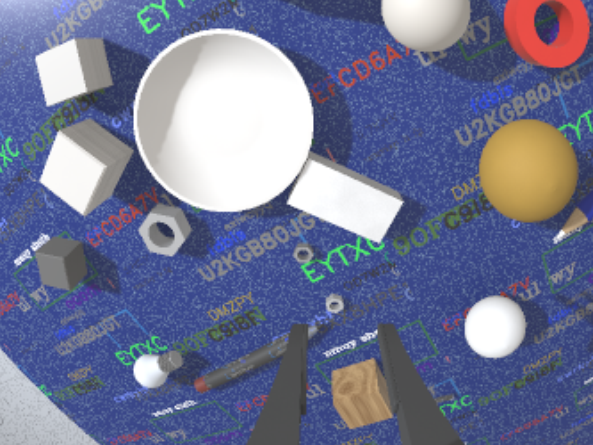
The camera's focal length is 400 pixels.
The photo places the block at pixel (344, 198) at a depth of 26 centimeters.
Between the bowl at pixel (223, 120) and the ball at pixel (528, 169), the lens is nearest to the ball.
In the comparison between the cube at pixel (84, 166) and the nut at pixel (303, 258), the closer to the camera is the cube.
The vector from the cube at pixel (84, 166) to the bowl at pixel (223, 120) has a length of 10 centimeters.
A straight line from the block at pixel (344, 198) to the ball at pixel (528, 169) would be 12 centimeters long.
From the lens, the surface at (266, 34) is about 24 centimeters away.
Depth-wise, of the surface at (118, 299) and the surface at (522, 328), the nearer is the surface at (522, 328).
The depth of the surface at (178, 339) is 34 centimeters.
